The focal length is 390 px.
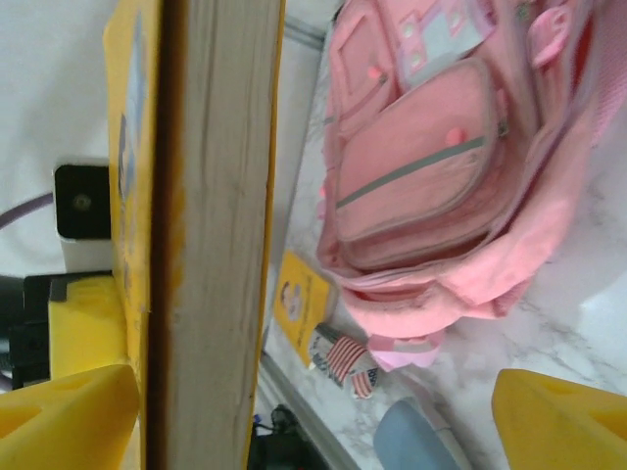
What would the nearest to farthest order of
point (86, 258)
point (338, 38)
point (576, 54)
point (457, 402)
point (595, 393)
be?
1. point (595, 393)
2. point (86, 258)
3. point (576, 54)
4. point (457, 402)
5. point (338, 38)

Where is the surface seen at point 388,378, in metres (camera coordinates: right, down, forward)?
(0.088, 0.165, 0.452)

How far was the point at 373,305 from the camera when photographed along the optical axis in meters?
0.341

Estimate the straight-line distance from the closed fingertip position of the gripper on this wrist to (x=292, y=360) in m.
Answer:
0.636

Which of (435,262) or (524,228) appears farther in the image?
(435,262)

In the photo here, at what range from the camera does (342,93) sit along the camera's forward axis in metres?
0.545

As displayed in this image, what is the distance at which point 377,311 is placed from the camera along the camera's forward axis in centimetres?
33.5

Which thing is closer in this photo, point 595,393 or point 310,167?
point 595,393

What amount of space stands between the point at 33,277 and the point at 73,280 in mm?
21

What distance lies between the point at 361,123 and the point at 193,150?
431 mm

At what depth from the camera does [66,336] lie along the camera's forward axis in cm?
14.7

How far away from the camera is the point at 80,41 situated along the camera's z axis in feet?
2.236

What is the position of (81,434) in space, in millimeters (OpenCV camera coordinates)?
(-44, 38, 73)

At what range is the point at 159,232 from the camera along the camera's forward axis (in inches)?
3.19

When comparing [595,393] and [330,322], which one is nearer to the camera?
[595,393]

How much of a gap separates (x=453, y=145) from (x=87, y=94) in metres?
0.672

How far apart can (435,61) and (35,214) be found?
0.684 m

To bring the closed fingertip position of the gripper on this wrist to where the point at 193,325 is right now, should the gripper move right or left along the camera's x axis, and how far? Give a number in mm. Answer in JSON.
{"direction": "left", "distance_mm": 27}

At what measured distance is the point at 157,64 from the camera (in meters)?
0.078

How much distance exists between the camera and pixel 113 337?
0.470 feet

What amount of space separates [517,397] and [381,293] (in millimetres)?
276

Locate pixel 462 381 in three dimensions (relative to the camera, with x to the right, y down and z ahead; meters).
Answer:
(0.141, 0.135, 0.362)

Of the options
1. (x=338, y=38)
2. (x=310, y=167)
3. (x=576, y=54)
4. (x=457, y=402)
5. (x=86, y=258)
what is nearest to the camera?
(x=86, y=258)

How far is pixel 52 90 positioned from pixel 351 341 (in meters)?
0.665

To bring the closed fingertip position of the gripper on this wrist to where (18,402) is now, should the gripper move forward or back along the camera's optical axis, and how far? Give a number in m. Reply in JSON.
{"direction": "back", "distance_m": 0.022}

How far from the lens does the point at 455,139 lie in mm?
325

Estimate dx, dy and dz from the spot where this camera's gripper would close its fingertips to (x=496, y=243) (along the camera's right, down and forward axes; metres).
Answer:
(0.125, -0.033, 0.171)
